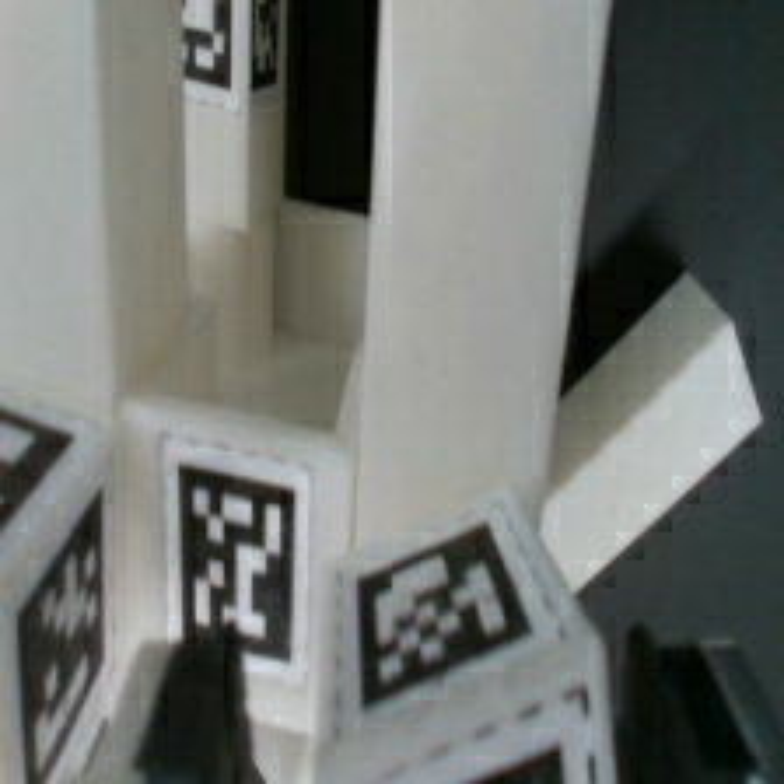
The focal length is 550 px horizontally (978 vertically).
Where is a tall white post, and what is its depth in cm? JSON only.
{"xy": [474, 246], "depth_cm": 8.7}
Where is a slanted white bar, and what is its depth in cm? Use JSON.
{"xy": [649, 421], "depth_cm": 16.4}
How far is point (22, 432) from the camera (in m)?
0.09
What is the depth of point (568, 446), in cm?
18.0
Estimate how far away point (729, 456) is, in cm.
19.5
